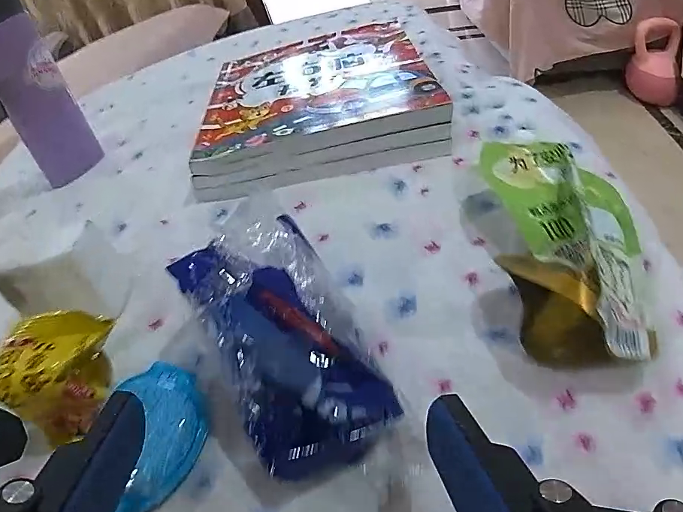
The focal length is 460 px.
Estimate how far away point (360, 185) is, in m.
0.246
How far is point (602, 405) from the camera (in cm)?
12.4
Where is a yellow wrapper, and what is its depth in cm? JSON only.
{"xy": [49, 371], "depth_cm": 16.1}
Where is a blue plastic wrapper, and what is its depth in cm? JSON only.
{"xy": [316, 402], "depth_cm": 13.2}
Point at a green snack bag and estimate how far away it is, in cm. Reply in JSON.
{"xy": [571, 216], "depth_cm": 15.6}
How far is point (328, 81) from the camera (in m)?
0.296
